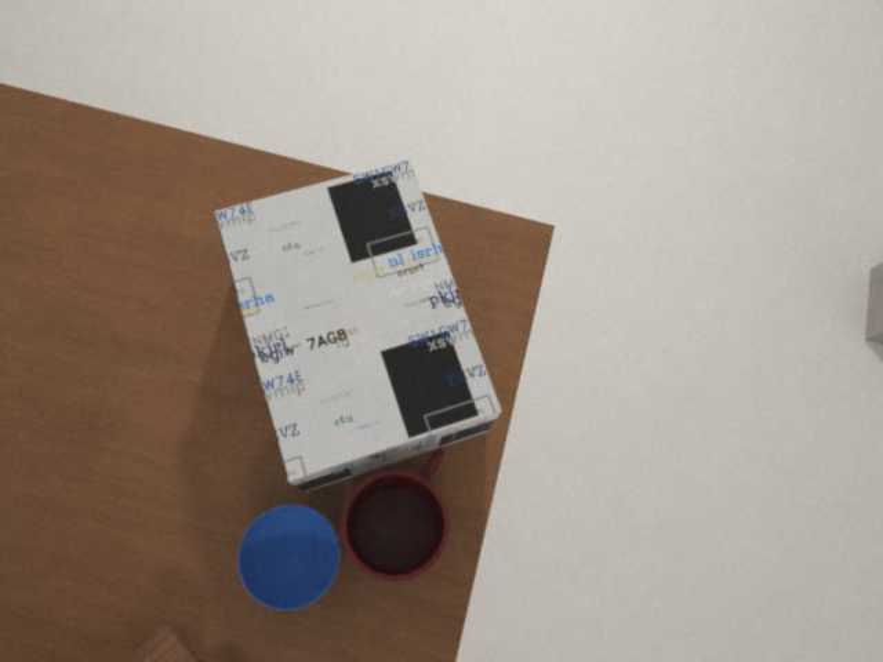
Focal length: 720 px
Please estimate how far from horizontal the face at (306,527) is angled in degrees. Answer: 38 deg
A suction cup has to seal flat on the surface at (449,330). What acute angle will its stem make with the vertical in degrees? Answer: 0 deg
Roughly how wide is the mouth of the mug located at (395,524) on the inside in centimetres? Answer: 7.8 centimeters
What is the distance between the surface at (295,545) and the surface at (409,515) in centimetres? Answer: 10.4 centimeters
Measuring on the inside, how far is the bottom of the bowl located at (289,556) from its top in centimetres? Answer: 3.5 centimeters
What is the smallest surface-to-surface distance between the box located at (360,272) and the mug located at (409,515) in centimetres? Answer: 0.6 centimeters
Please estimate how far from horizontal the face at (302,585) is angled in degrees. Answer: 37 deg
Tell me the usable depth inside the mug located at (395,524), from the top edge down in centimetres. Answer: 7.9 centimeters
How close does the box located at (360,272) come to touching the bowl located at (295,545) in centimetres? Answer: 1.3 centimeters
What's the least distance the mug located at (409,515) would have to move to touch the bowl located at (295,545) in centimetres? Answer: 0.8 centimeters
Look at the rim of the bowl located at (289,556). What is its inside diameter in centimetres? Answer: 8.3 centimeters
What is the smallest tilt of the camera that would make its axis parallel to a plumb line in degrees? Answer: 18 deg
